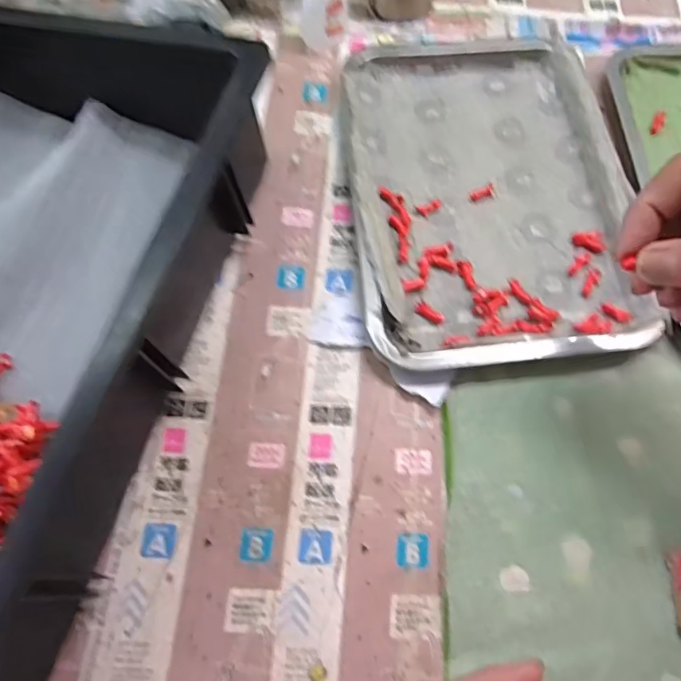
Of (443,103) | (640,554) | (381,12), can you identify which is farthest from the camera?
(381,12)

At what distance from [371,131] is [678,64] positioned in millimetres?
291

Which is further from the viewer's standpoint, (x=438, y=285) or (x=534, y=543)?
(x=438, y=285)

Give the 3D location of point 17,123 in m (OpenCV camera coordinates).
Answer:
(-0.264, -0.177, 0.484)

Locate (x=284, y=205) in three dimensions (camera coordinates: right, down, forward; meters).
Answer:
(-0.042, -0.105, 0.432)

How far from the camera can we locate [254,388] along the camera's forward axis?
36.9cm

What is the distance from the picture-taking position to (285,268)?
409 mm

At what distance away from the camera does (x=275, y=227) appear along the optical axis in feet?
1.39

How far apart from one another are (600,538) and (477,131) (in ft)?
1.12

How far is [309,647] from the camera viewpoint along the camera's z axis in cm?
29.6

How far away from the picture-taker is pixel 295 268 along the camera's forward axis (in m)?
0.41

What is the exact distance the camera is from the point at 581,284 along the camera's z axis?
0.38 meters

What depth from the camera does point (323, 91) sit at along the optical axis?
487 millimetres

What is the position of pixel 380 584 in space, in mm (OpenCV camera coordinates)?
(24, 146, 307)

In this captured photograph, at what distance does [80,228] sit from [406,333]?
24.9 centimetres

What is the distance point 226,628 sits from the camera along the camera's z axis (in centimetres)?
30.6

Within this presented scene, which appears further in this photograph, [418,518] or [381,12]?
[381,12]

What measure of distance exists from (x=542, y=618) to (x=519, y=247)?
0.26 metres

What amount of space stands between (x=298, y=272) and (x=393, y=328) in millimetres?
89

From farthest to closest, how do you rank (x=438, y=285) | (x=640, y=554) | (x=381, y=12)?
(x=381, y=12) → (x=438, y=285) → (x=640, y=554)

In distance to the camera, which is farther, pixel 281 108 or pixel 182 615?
pixel 281 108

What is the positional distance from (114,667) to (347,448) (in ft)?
0.58

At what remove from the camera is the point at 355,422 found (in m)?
0.35
